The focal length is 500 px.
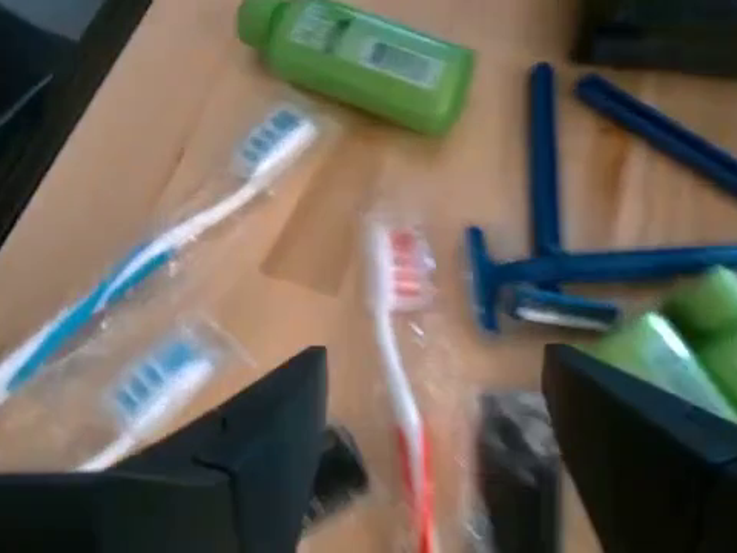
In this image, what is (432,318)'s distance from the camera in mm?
173

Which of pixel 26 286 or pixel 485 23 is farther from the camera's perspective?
pixel 485 23

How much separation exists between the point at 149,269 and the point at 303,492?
121mm

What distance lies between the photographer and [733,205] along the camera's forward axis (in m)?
0.18

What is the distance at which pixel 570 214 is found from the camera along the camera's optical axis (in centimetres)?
18.2

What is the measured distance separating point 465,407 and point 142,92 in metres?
0.18

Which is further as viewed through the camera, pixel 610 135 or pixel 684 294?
pixel 610 135

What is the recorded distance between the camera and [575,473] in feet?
0.29

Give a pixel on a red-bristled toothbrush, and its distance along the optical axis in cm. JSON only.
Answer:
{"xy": [395, 358], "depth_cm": 16.6}

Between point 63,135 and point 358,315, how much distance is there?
141 mm

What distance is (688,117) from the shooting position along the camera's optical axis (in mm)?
192

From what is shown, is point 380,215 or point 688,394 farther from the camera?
point 380,215

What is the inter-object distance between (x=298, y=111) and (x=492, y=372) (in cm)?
12.1

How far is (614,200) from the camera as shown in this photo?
0.598ft

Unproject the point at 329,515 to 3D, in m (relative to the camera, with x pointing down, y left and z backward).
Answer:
(0.073, 0.012, -0.153)

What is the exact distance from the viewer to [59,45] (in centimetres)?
22.1

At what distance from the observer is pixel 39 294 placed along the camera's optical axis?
18.3cm

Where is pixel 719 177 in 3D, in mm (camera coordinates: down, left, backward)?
(-38, -133, -180)
